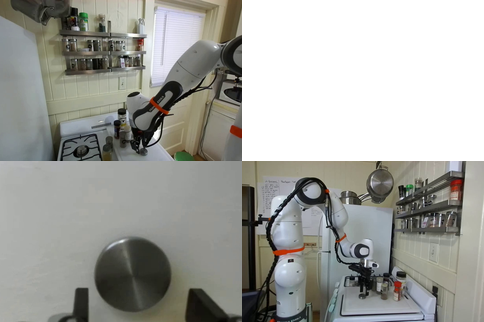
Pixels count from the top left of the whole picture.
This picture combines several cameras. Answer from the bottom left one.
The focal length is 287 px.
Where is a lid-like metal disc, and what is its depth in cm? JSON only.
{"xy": [133, 274], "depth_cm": 16.5}
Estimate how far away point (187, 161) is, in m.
0.162
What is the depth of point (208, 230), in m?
0.170
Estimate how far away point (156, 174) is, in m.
0.165
